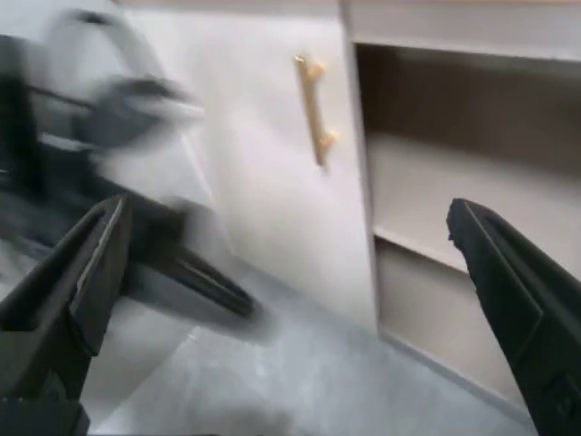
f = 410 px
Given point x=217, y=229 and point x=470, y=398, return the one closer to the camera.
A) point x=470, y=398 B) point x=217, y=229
A)
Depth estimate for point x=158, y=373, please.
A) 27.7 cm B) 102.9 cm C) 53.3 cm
B)
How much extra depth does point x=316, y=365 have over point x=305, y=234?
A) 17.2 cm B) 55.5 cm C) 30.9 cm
A)
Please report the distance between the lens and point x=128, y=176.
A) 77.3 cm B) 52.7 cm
A)
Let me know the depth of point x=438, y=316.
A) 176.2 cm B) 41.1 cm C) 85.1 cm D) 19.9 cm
C)
